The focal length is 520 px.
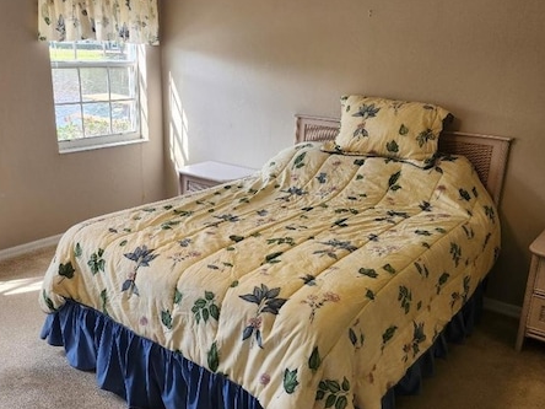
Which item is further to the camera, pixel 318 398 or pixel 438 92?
pixel 438 92

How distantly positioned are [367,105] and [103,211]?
2.22 meters

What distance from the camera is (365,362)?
5.59ft

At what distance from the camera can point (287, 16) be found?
354cm

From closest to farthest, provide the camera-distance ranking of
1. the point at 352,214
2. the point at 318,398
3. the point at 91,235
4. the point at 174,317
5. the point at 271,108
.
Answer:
the point at 318,398
the point at 174,317
the point at 91,235
the point at 352,214
the point at 271,108

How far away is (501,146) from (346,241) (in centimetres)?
125

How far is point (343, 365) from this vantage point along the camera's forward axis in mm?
1584

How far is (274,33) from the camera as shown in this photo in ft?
11.9

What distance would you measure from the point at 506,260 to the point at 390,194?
0.81 m

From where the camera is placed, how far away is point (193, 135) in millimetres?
4230

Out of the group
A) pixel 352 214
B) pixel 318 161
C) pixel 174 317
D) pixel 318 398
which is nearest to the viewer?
pixel 318 398

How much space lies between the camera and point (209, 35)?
395 cm

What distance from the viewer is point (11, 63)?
3309 millimetres

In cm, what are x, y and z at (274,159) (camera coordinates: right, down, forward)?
(1, -28, 327)

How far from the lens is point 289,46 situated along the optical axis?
3.58 meters

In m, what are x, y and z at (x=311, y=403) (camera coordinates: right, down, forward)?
(0.12, 0.60, 1.54)

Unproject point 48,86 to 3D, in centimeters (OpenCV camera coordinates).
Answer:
(-153, -80, 353)

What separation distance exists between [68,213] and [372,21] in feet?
8.23

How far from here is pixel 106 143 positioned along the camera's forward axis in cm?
405

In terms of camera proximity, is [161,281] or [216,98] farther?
[216,98]

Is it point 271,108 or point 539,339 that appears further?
point 271,108

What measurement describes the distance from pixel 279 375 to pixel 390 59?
2224mm

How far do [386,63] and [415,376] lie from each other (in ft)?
6.19
